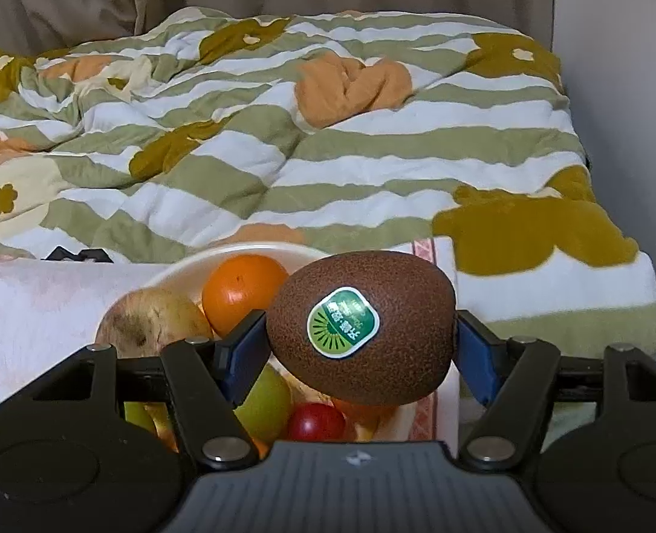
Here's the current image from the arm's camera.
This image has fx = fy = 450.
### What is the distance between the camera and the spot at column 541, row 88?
71.2 cm

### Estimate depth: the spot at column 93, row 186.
72.8 cm

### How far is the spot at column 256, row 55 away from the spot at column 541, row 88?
62.7 cm

